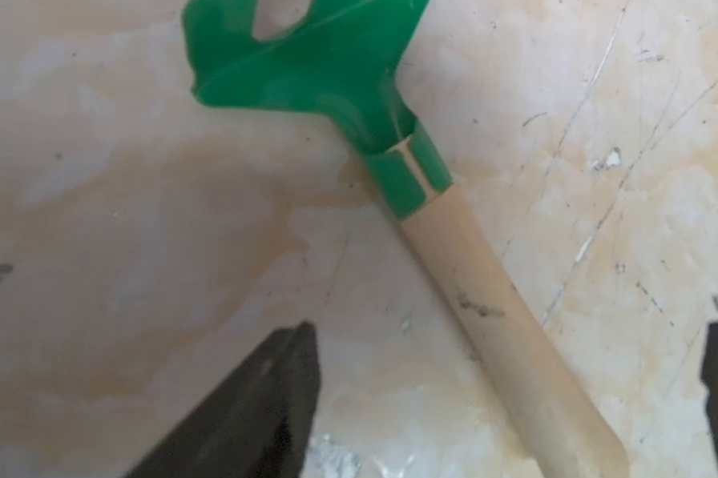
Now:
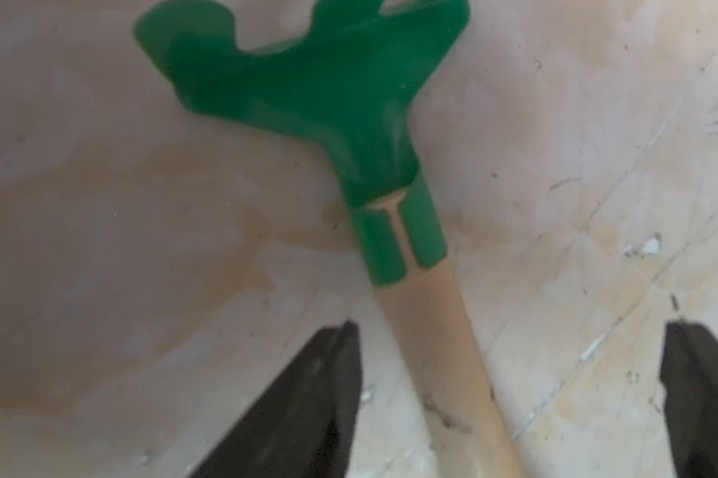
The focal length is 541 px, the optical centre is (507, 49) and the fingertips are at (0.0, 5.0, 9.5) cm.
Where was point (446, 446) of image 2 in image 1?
[487, 334]
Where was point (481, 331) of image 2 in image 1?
[493, 247]
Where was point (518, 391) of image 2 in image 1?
[531, 296]
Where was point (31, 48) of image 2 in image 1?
[54, 74]
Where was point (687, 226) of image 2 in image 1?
[637, 138]
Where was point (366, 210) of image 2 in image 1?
[381, 155]
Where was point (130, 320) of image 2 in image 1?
[188, 297]
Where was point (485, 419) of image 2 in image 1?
[514, 307]
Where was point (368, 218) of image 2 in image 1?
[383, 162]
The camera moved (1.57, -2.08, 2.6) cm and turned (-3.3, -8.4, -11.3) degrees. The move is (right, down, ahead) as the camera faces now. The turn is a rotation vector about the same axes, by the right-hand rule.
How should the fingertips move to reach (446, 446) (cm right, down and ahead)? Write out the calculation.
Match in image 1: (487, 334)
Lens distortion: small
Without the rotation = (487, 334) rotated by (3.3, 8.4, 11.3) degrees = (514, 294)
Disparity in y = 294 − 446 = -152 px
Pixels from centre = 294 − 49 = 245 px
Depth = (focal length × move down − pixels from centre × move ahead) / disparity = (541 × (-2.08) − 245 × 2.6) / (-152) = (-1125.28 − 637) / (-152) = -1762.28 / (-152) = 11.6 cm
Right of the camera ≈ -1.3 cm
Down from the camera ≈ 8.0 cm
Offset = (right, down, depth) − fingertips = (-1.3, 8.0, 11.6) − (0.0, 5.0, 9.5) = (-1.3, 3.0, 2.1) cm
If I closed now, would that point be between the fingertips? no
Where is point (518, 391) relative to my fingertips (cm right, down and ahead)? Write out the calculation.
Match in image 1: (531, 296)
Lens distortion: small
Without the rotation = (531, 296) rotated by (3.3, 8.4, 11.3) degrees = (564, 269)
Disparity in y = 269 − 391 = -122 px
Pixels from centre = 269 − 49 = 220 px
Depth = (focal length × move down − pixels from centre × move ahead) / disparity = (541 × (-2.08) − 220 × 2.6) / (-122) = (-1125.28 − 572) / (-122) = -1697.28 / (-122) = 13.9 cm
Right of the camera ≈ 0.3 cm
Down from the camera ≈ 8.3 cm
Offset = (right, down, depth) − fingertips = (0.3, 8.3, 13.9) − (0.0, 5.0, 9.5) = (0.3, 3.3, 4.4) cm
If I closed now, would that point be between the fingertips? no
